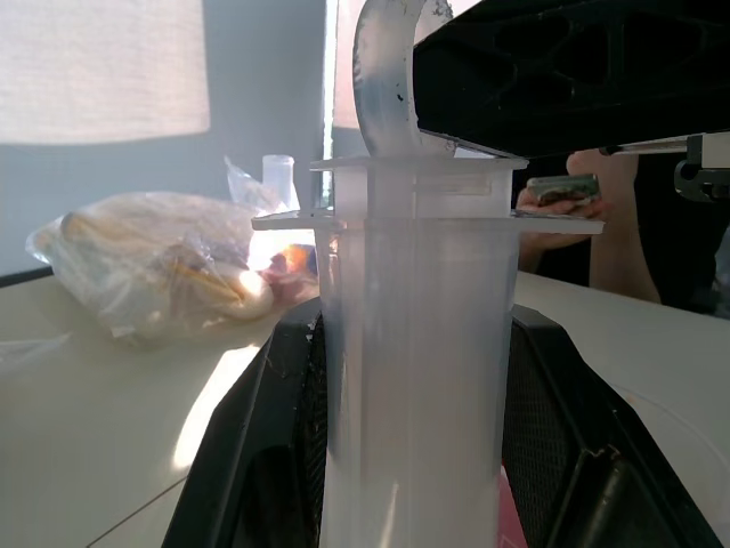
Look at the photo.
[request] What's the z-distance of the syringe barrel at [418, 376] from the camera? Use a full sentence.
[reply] From where the picture was taken, the syringe barrel at [418, 376] is about 8 centimeters away.
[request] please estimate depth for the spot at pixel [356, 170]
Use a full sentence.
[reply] In this image, the depth of the spot at pixel [356, 170] is roughly 8 centimeters.
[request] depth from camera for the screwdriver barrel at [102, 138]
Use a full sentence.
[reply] I can't find the screwdriver barrel in this picture.
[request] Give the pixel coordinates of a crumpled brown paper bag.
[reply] No crumpled brown paper bag in view, so I can't say.
